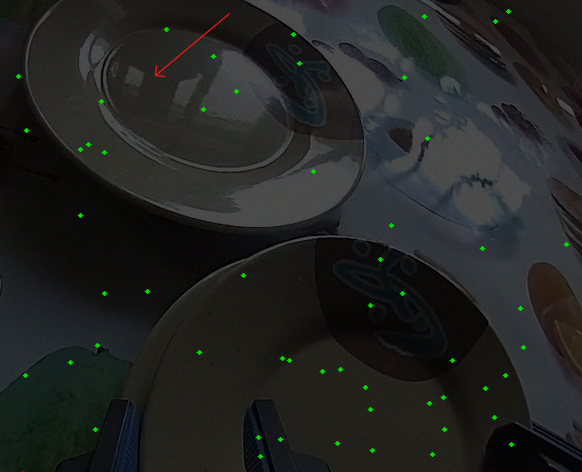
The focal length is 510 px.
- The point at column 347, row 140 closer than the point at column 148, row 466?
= no
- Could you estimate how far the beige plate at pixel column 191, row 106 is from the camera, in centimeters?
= 20.2
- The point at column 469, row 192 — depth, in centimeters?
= 29.0
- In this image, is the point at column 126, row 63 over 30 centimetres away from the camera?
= no
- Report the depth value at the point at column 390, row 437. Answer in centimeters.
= 15.0
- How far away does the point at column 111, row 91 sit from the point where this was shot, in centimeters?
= 18.6
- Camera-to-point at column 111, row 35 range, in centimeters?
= 20.0
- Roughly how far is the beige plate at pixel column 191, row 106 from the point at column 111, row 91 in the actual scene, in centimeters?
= 3.3
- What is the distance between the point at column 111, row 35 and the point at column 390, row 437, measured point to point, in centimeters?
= 19.3
